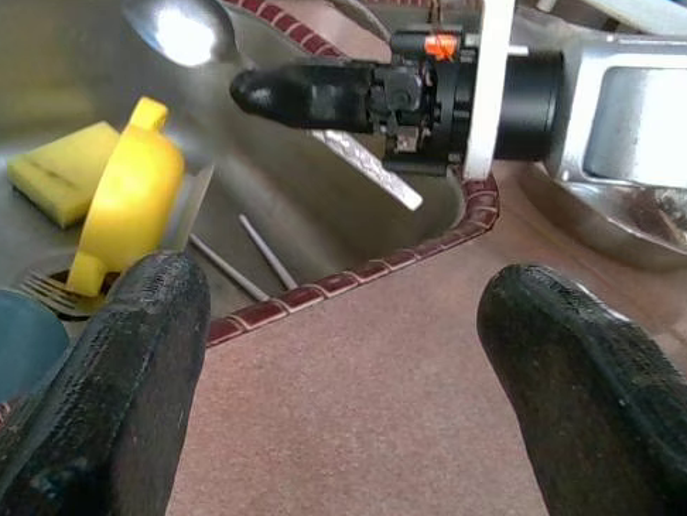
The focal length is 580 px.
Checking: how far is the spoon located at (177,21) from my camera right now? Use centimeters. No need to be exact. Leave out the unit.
26
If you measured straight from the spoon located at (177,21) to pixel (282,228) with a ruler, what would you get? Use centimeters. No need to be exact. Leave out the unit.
24
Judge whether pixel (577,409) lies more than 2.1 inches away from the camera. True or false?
True
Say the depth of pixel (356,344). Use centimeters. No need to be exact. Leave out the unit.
21
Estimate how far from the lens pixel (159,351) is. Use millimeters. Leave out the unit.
72
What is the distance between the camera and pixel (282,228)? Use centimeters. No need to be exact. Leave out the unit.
49
